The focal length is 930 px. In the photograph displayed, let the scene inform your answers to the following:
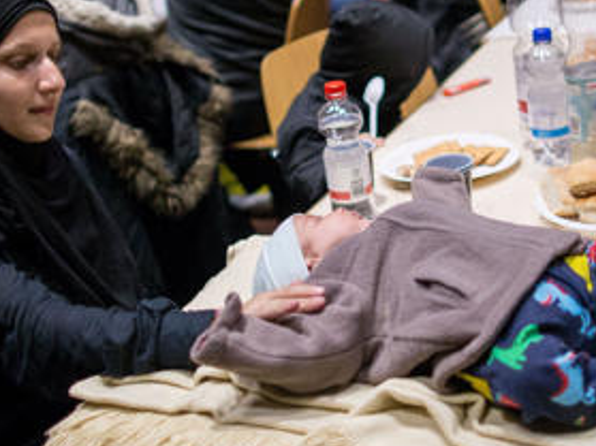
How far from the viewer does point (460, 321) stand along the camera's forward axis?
1132 millimetres

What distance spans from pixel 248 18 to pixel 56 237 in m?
1.90

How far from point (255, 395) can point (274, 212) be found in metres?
2.45

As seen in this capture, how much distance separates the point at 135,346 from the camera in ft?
4.51

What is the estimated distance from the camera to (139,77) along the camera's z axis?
9.07ft

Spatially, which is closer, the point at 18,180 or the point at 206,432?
the point at 206,432

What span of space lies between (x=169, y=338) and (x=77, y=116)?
4.29 feet

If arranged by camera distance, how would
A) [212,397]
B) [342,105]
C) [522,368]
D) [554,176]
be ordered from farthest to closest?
[342,105] > [554,176] > [212,397] > [522,368]

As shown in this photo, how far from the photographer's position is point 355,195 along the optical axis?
1.76 m

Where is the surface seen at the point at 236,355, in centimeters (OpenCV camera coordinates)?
(-7, 16, 114)

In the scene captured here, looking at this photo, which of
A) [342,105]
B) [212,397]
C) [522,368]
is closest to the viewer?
[522,368]

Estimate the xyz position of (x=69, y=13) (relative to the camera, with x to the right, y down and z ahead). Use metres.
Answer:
(-0.61, -0.56, 2.57)

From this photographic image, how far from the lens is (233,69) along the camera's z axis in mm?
3526

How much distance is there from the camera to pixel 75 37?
2618mm

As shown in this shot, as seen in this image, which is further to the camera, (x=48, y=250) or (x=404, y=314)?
(x=48, y=250)

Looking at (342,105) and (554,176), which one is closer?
(554,176)

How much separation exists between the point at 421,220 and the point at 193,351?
35 cm

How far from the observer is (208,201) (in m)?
2.87

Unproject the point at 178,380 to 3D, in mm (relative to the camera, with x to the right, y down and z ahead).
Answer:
(-162, 219, 1342)

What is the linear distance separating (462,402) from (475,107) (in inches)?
50.6

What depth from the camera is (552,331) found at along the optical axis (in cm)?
109

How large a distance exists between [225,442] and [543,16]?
211 cm

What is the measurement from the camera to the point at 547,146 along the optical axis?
1.88 meters
